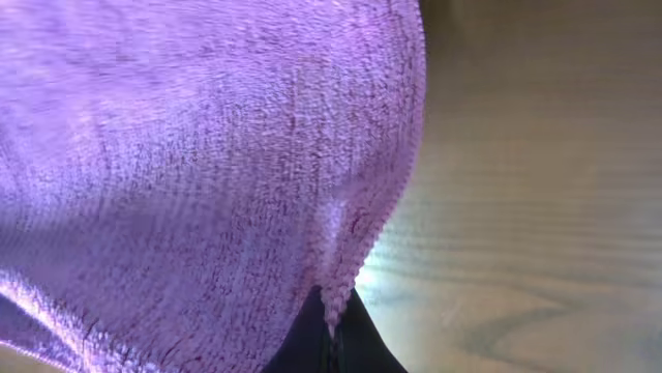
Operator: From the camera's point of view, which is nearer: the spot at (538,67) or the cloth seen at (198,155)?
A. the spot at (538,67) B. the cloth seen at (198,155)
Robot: A
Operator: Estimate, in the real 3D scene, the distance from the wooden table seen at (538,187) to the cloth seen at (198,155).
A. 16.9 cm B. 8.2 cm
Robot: A
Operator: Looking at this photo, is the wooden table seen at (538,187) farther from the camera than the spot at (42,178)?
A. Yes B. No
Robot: B
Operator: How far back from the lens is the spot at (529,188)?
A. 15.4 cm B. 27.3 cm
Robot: A
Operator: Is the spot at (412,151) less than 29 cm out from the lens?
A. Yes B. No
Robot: A
